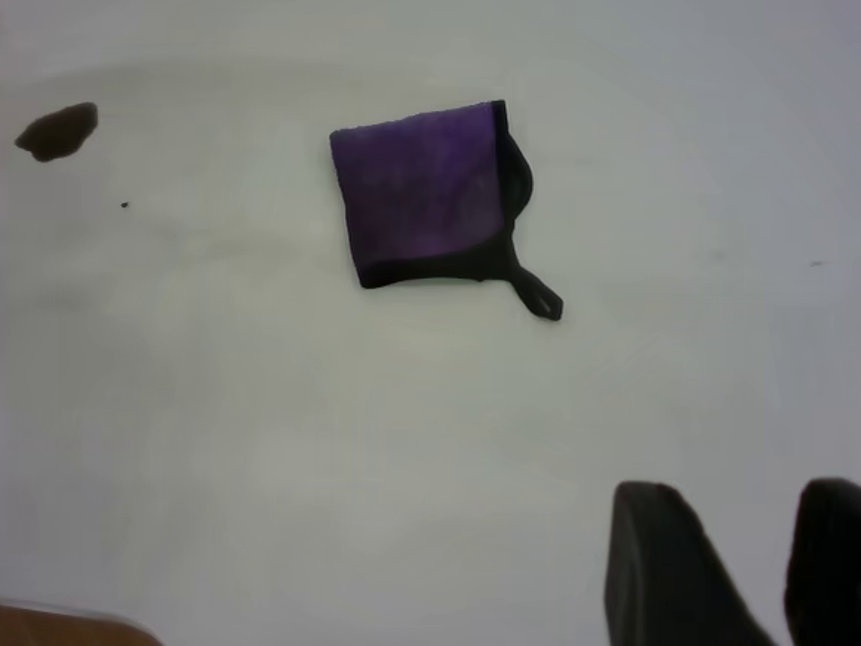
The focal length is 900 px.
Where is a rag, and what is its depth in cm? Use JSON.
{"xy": [424, 194], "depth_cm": 56.5}
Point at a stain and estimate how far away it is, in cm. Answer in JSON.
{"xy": [55, 129], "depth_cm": 59.9}
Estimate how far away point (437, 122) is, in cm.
58.5
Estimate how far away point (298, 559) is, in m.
0.47
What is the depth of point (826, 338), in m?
0.53
